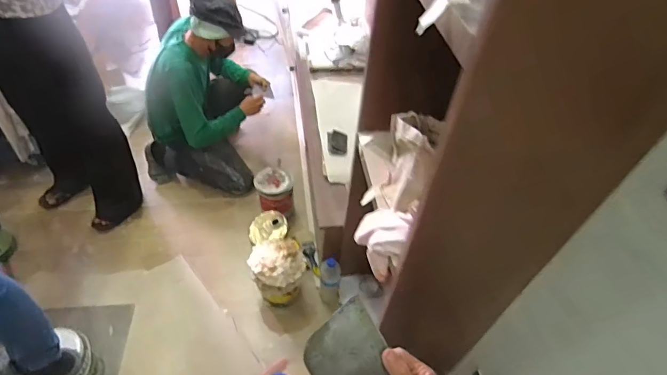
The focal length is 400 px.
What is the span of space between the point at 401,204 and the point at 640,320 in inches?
17.43

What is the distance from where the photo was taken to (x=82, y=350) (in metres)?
1.215

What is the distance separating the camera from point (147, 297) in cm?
152.3

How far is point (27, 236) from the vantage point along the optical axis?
1.682m

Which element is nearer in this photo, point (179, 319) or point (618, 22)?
point (618, 22)

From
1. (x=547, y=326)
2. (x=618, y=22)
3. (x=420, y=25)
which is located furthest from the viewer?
(x=547, y=326)

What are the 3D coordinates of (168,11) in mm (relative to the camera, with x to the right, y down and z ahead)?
(-1026, -1096, 2460)

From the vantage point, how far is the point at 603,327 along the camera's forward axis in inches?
29.00

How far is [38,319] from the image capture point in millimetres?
1015

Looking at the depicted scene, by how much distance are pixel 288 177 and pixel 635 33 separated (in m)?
1.324

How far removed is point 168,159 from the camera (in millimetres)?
1792

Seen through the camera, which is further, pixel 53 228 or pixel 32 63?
pixel 53 228

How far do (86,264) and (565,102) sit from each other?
1.730 metres

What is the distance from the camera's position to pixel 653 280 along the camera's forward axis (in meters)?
0.617

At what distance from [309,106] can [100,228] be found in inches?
41.43

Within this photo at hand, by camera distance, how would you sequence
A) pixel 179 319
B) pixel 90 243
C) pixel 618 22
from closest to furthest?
pixel 618 22 < pixel 179 319 < pixel 90 243

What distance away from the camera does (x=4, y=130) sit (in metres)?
1.648

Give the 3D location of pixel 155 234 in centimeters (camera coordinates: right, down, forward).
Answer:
(-75.8, 20.1, 168.6)

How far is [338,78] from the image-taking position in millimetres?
1977

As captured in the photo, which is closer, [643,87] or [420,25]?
[420,25]

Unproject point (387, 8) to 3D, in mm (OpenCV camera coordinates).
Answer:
(105, -353, 777)

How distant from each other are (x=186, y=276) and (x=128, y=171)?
569 mm

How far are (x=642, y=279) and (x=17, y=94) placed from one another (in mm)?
1965
